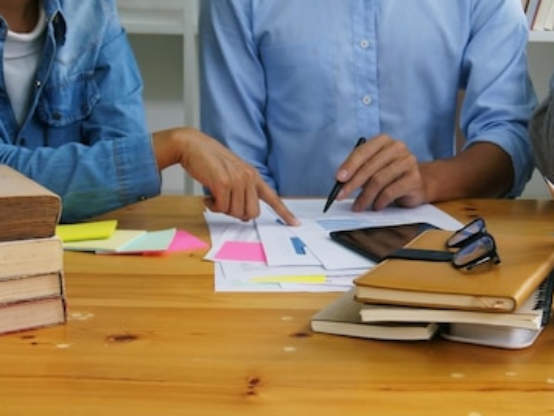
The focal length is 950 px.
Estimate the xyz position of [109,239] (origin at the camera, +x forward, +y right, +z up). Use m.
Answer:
(1.27, -0.22, -0.04)

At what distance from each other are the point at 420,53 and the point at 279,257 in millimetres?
902

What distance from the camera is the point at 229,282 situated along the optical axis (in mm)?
1097

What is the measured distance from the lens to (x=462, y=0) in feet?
6.41

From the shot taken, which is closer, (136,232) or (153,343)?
(153,343)

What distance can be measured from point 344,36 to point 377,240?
0.81 metres

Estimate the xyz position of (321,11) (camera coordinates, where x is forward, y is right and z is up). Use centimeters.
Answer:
(195, 9, 40)

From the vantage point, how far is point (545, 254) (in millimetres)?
980

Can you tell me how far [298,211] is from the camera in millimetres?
1479

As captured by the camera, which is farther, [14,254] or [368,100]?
[368,100]

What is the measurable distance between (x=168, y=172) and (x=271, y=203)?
5.43 feet

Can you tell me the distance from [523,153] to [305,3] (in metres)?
0.54

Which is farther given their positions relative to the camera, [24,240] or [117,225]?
[117,225]

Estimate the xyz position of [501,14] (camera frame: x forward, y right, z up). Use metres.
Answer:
(1.94, 0.46, 0.40)

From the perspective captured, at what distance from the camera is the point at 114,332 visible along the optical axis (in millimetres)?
941

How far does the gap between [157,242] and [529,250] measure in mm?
494

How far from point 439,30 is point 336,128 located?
0.96ft

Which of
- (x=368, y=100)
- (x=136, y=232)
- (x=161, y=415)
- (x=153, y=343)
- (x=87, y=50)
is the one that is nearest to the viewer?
(x=161, y=415)

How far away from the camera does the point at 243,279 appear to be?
1.11m

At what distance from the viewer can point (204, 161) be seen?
141cm

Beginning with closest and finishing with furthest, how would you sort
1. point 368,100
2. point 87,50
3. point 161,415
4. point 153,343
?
1. point 161,415
2. point 153,343
3. point 87,50
4. point 368,100

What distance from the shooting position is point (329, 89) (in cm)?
195

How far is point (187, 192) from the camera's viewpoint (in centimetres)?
252
